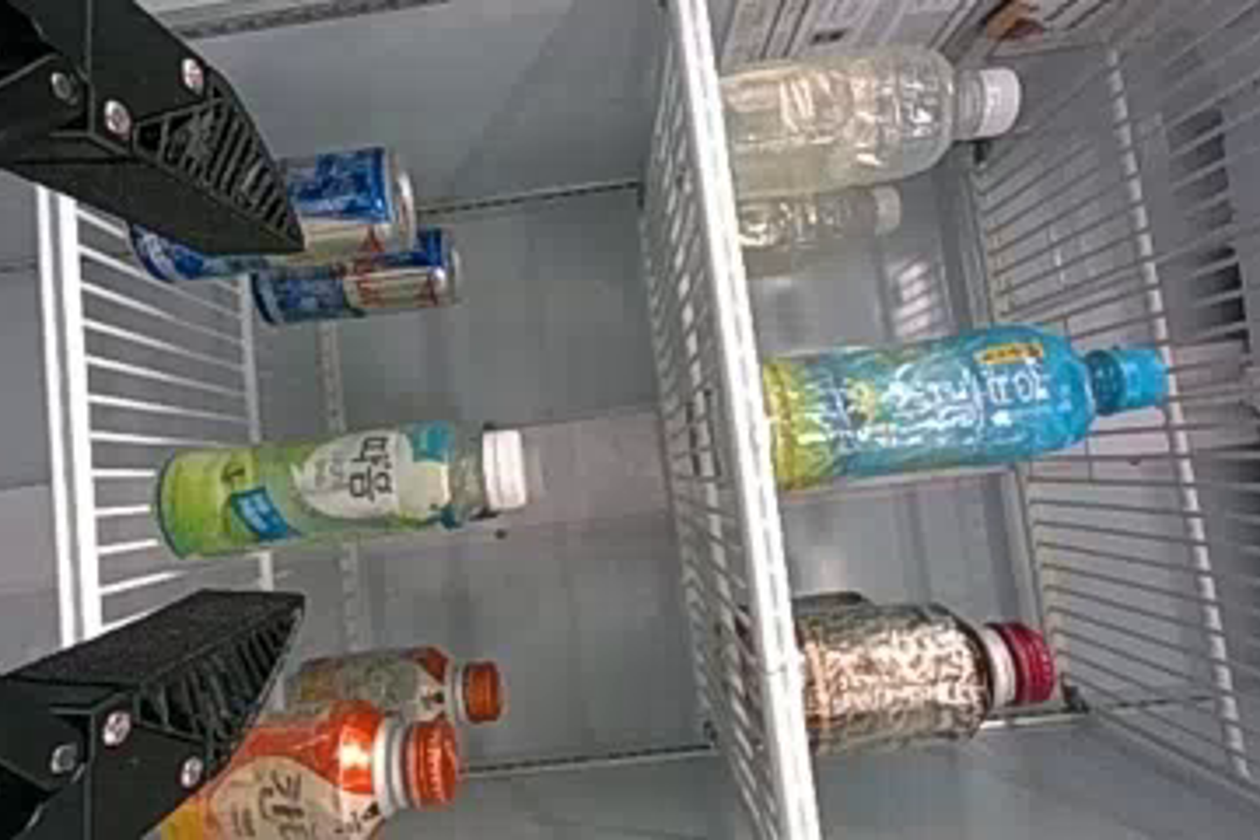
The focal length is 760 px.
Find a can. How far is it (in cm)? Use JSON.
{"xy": [400, 281], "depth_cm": 50.0}
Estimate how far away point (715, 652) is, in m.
0.52
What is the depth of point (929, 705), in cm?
33.6
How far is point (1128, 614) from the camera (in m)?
0.57
